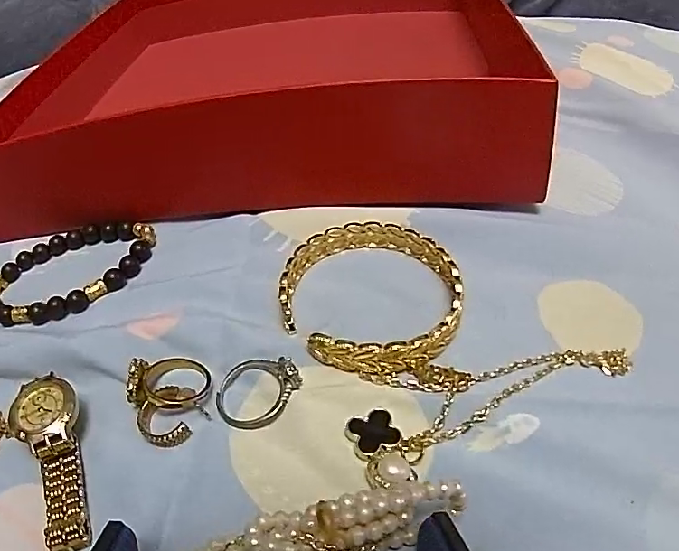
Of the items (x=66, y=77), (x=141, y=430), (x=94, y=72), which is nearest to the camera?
(x=141, y=430)

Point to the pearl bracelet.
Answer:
[318,536]

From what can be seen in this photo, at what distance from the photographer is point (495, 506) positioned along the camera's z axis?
0.393 feet

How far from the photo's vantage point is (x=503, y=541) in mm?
113

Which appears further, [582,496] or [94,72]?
[94,72]

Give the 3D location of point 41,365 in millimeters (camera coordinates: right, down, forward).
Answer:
(-95, 26, 158)

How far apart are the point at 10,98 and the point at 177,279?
151 millimetres

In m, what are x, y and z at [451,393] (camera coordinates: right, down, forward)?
(0.030, 0.031, 0.144)

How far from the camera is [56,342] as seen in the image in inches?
6.32

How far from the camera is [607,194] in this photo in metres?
0.205

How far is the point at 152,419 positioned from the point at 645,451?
13.6 centimetres

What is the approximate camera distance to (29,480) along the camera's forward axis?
0.133 m

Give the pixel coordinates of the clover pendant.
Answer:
(374,432)

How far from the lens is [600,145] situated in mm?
230

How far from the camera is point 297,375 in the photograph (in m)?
0.152

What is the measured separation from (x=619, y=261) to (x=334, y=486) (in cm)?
12.5

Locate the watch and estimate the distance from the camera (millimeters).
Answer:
(51,463), 134 millimeters

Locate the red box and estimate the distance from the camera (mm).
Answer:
(273, 156), 190 mm

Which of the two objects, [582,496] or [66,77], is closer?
[582,496]

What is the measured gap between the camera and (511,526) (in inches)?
4.56

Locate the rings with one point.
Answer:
(174, 400)

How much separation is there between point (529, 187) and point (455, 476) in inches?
4.27
